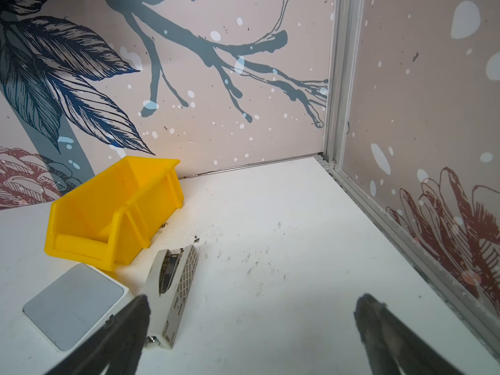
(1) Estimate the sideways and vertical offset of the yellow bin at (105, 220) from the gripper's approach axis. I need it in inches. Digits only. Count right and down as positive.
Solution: [-9.8, 5.0]
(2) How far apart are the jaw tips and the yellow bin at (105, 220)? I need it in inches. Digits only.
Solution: 14.4
